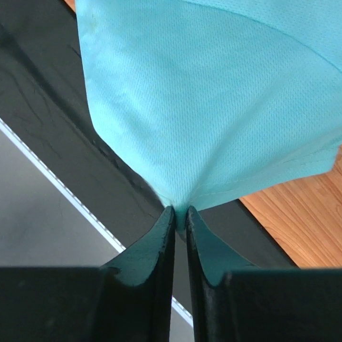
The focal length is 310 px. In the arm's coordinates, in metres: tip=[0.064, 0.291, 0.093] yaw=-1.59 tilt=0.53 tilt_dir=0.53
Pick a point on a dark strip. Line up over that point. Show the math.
Dark strip: pixel (62, 135)
Where the gripper would land: (216, 148)
Error right in the picture ≈ -0.129 m
Error up in the picture ≈ 0.000 m
Picture right, in the arm's axes = (cos(yaw), sin(yaw)) = (cos(-1.59), sin(-1.59)) = (-0.019, -1.000)
Picture up, in the arm's axes = (-sin(yaw), cos(yaw)) = (1.000, -0.019)
Move = error right · picture right + error up · picture up = -0.129 · (-0.019, -1.000) + 0.000 · (1.000, -0.019) = (0.002, 0.129) m
New position = tip + move = (0.064, 0.291) + (0.002, 0.129) = (0.066, 0.420) m
Length of the move = √(0.002² + 0.129²) = 0.129 m
Lined up to begin with (within 0.02 m)? 0.129 ≥ 0.02, so no
